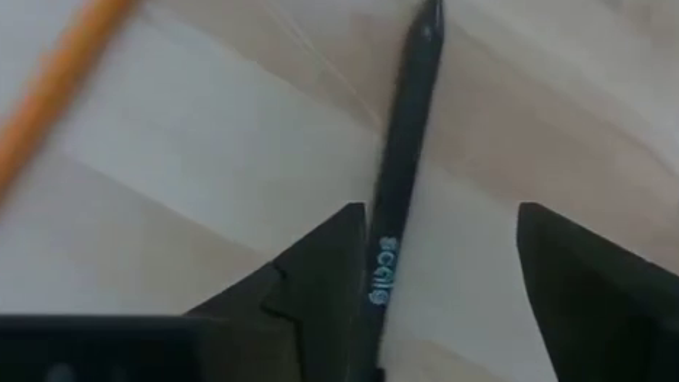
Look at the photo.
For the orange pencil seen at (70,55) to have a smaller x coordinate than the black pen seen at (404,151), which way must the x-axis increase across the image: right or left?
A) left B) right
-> B
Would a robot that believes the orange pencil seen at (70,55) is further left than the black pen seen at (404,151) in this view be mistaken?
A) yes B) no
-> B
